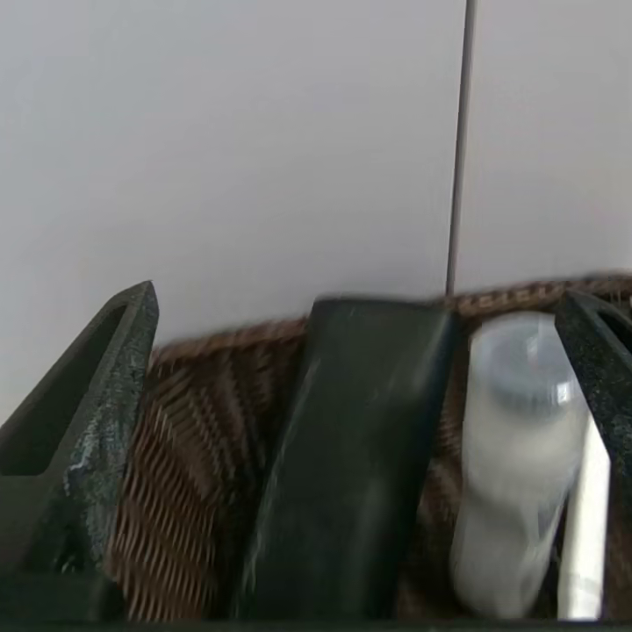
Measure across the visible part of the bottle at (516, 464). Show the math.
True span ≈ 4.0 cm
Endpoints: (462, 459), (579, 470)
Span in the image = √((579 − 462)² + (470 − 459)²) = 118 px
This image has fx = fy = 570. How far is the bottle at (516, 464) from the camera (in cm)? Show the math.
Depth = focal length × true span / span in the image = 570 × 4.0 / 118 = 19.3 cm
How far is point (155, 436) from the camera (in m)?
0.274
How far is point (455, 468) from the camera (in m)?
0.329
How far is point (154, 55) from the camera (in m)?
0.217
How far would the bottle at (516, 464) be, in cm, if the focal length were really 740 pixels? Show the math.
Depth = focal length × true span / span in the image = 740 × 4.0 / 118 = 25.1 cm
